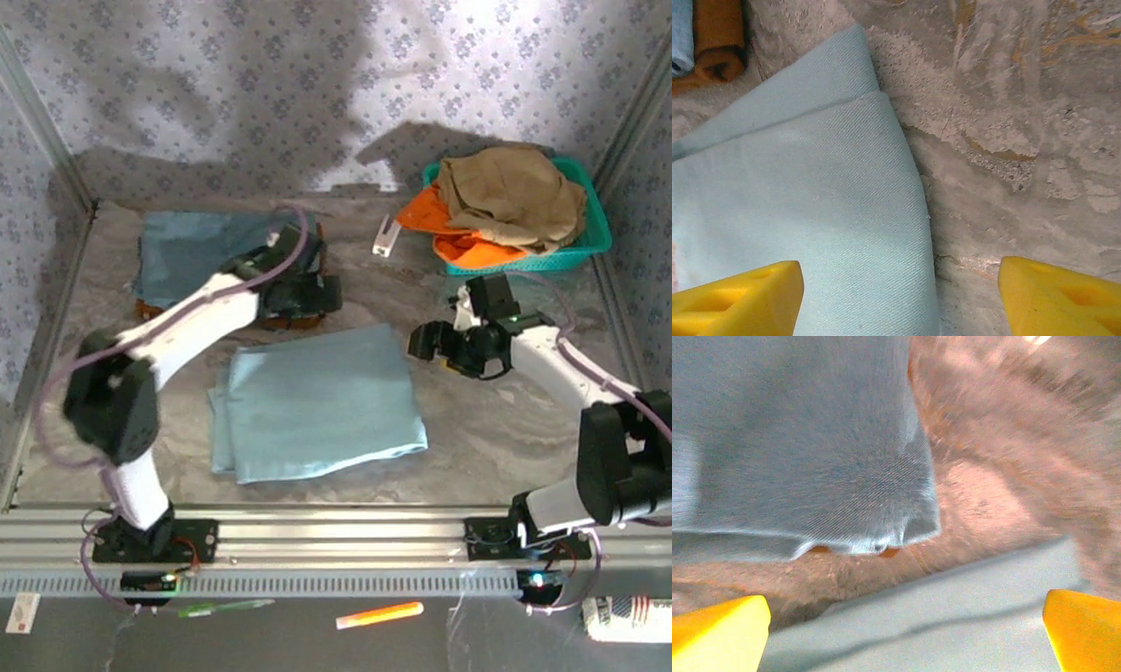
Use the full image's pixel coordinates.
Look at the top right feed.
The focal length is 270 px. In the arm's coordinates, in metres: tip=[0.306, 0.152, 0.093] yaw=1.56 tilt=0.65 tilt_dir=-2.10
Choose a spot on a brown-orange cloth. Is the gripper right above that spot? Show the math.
Brown-orange cloth: at (717, 35)
Where the gripper would land: (974, 213)
Gap right in the picture: about -0.192 m
Gap up in the picture: about 0.126 m
Picture right, in the arm's axes = (cos(yaw), sin(yaw)) = (cos(1.56), sin(1.56)) = (0.011, 1.000)
Picture up, in the arm's axes = (-sin(yaw), cos(yaw)) = (-1.000, 0.011)
Move = gap right * picture right + gap up * picture up = -0.192 * (0.011, 1.000) + 0.126 * (-1.000, 0.011) = (-0.128, -0.191) m
New position = tip + move = (0.306, 0.152) + (-0.128, -0.191) = (0.178, -0.039) m
Distance to move = sqrt((-0.128)^2 + (-0.191)^2) = 0.230 m
Lined up (within 0.02 m)? 0.230 >= 0.02, so no
